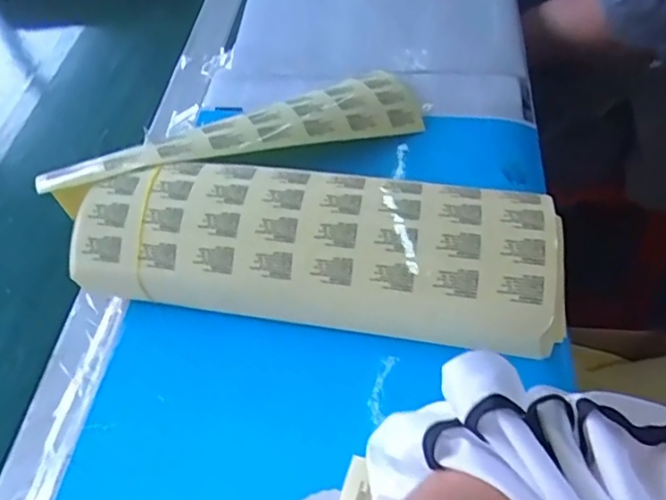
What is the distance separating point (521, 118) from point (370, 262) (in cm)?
24.8

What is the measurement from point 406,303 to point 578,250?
3.648 feet

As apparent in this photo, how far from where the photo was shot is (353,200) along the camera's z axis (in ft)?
1.245

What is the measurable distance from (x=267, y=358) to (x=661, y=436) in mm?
231

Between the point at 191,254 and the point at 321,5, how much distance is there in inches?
14.52

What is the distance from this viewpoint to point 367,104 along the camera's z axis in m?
0.496

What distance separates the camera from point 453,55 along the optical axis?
628mm

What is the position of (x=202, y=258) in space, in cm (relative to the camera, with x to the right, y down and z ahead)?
(-8.2, 0.5, 37.7)

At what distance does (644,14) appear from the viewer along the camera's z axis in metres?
0.529

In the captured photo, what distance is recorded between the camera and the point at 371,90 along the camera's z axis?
1.672ft

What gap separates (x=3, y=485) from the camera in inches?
14.01

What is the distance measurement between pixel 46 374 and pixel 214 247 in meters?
0.145

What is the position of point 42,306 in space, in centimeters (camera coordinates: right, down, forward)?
(-21.1, 4.1, 43.6)

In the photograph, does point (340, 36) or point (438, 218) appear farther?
point (340, 36)

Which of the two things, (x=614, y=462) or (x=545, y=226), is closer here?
(x=614, y=462)

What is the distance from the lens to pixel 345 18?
611 mm

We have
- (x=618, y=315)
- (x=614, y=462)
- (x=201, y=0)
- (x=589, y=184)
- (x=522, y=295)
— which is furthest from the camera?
(x=618, y=315)

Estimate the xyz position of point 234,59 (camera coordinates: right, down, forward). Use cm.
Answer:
(-9.7, -18.7, 58.9)

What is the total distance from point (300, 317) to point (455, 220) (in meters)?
0.116

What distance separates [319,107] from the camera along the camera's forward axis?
0.488m

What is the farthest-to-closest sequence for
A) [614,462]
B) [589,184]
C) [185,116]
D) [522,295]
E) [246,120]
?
[589,184], [185,116], [246,120], [522,295], [614,462]

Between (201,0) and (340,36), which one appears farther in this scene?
(201,0)

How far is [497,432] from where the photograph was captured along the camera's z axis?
0.749 ft
